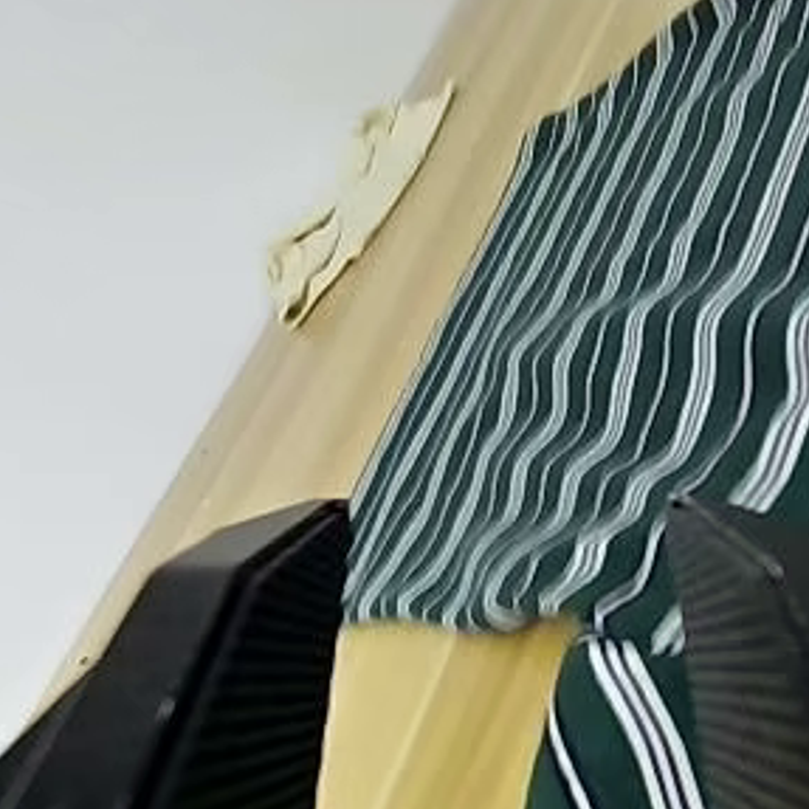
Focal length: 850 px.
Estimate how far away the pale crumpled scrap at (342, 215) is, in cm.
71.1
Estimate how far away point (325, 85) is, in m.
0.796
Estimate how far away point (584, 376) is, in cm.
28.1
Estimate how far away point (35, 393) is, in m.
0.669
